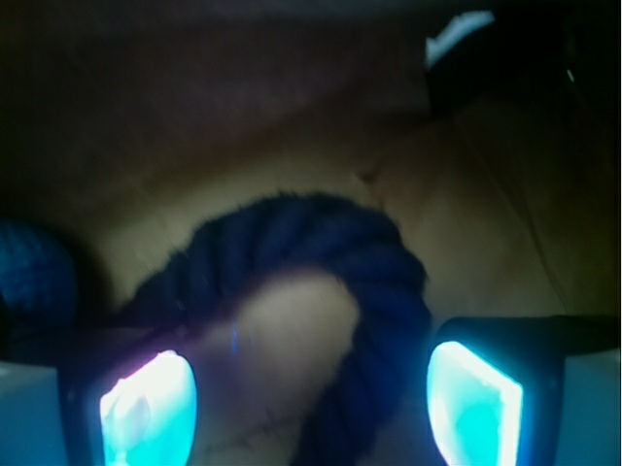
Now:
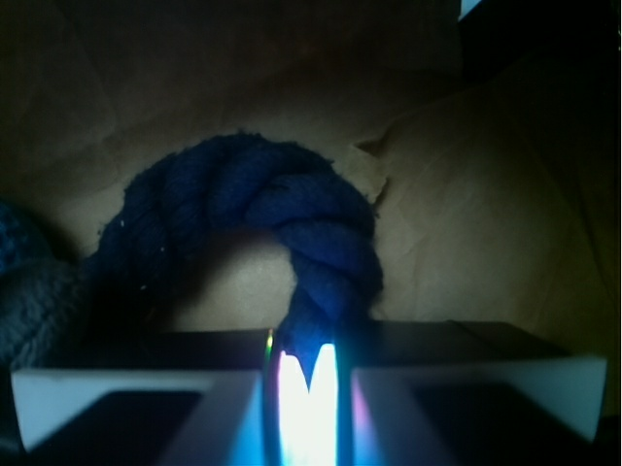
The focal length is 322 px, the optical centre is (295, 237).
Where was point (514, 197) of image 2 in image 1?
[477, 212]
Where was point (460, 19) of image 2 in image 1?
[430, 67]
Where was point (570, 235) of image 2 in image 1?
[524, 241]
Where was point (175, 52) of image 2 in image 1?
[197, 110]
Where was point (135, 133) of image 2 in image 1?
[166, 175]
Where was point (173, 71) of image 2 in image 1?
[196, 124]
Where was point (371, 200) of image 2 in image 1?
moved
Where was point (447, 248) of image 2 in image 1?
[424, 256]
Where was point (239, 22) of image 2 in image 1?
[248, 83]
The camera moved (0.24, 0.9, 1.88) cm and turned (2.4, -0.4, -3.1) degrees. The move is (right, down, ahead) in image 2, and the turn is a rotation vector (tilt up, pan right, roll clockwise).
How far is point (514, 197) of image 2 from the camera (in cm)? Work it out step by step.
Match in image 1: (477, 212)
Lens distortion: too large to triangulate
Estimated depth ≈ 7.4 cm
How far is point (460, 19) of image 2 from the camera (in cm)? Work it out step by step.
Match in image 1: (430, 67)
Lens distortion: too large to triangulate
Estimated depth ≈ 7.0 cm
